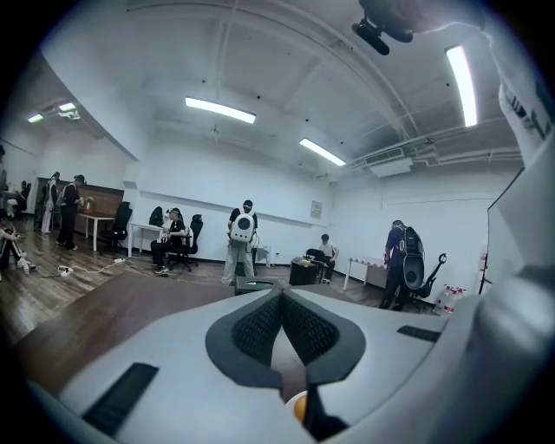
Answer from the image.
- How much distance separates the camera from the surface at (228, 159)? Measure in m.
- 3.23 meters
- In terms of depth, which comes first from the camera: the surface at (170, 303) or the surface at (322, 253)?
- The surface at (170, 303)
- Please tell me whether the surface at (184, 238) or the surface at (301, 199) is farther from the camera.
- The surface at (301, 199)
- Find out if the surface at (361, 242) is farther than 2 meters from the camera
Reply YES or NO.
- YES
- How far does the camera sit from the surface at (311, 119)? Measure in m.
- 2.35 meters
- Determine the distance from the surface at (301, 199) to the surface at (311, 119). Measure in m.
- 2.37 meters
